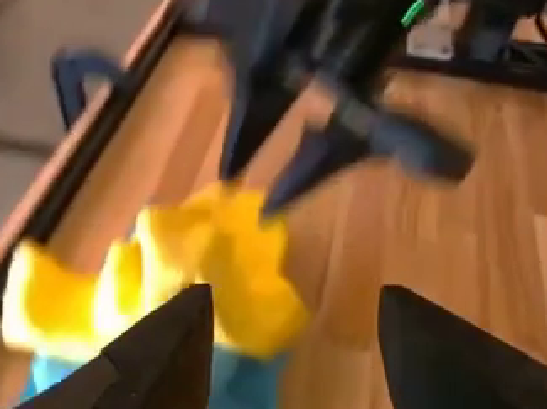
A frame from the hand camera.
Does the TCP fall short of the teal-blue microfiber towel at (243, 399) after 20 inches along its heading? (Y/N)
N
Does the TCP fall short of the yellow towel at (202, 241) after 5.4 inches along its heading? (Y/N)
Y
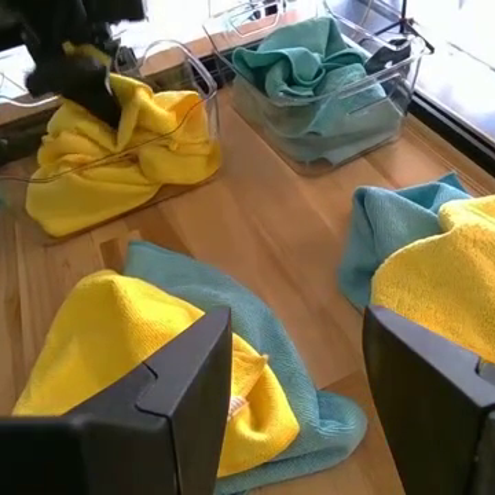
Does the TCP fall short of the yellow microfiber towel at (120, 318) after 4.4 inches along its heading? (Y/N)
Y
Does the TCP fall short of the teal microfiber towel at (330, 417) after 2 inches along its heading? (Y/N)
Y
